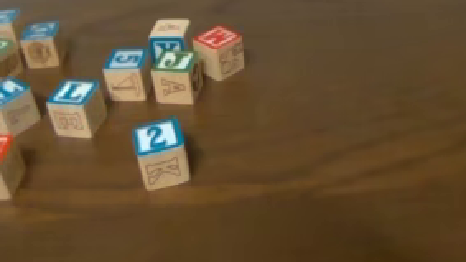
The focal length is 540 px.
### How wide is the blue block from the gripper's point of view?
3.0 centimetres

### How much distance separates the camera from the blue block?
32.7 centimetres

